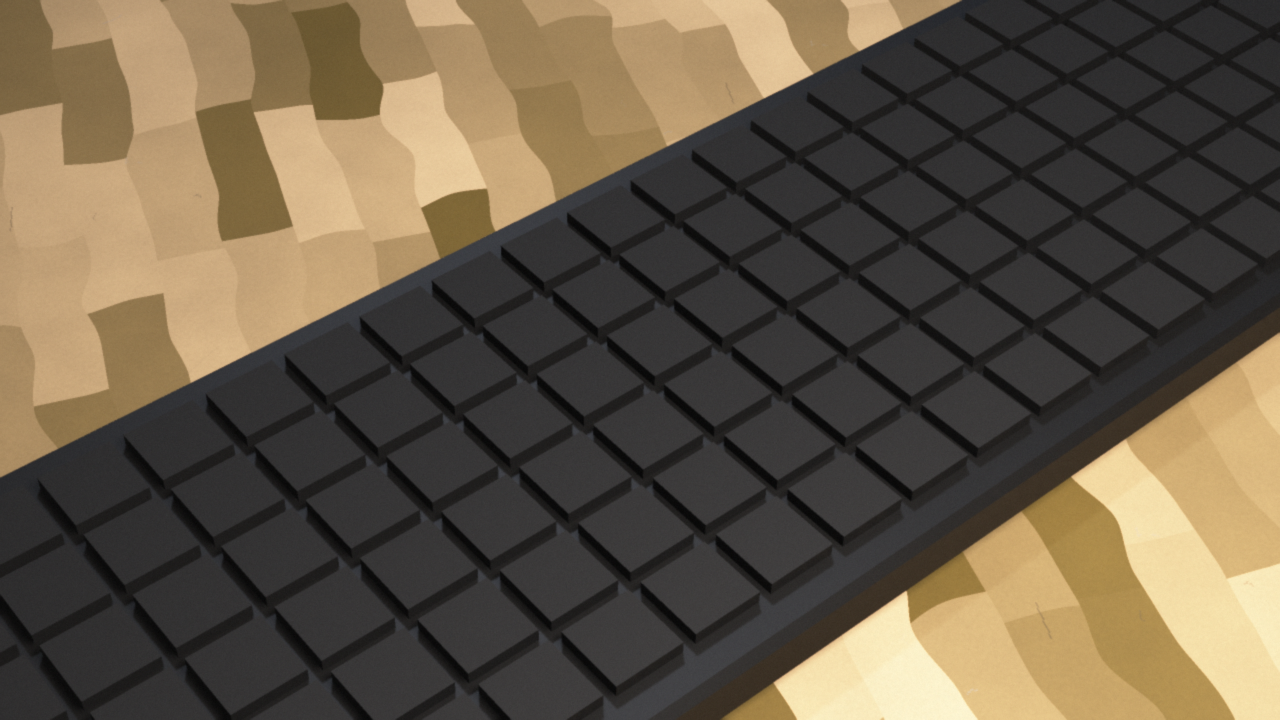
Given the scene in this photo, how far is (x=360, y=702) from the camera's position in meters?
0.344

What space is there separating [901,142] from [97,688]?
0.752ft

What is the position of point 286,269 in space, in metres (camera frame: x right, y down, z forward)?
(-0.083, -0.021, 0.454)

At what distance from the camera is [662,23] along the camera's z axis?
0.531m

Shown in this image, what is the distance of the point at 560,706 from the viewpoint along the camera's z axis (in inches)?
13.57

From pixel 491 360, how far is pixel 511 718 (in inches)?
3.62

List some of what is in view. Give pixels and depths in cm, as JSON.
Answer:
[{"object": "keyboard", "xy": [681, 396], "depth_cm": 40.2}]

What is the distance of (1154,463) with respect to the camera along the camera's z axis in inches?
16.32

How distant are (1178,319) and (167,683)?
0.745 feet

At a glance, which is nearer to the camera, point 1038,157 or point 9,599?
point 9,599

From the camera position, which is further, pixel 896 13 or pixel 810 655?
pixel 896 13

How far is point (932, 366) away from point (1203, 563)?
0.068 meters

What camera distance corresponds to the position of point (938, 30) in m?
0.501

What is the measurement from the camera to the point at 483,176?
1.577 feet

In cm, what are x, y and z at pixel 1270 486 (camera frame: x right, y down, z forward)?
(13.4, 2.7, 41.0)

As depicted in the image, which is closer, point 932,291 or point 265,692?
point 265,692

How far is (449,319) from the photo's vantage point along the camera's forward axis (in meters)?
0.418

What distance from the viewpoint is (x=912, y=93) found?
1.583 ft
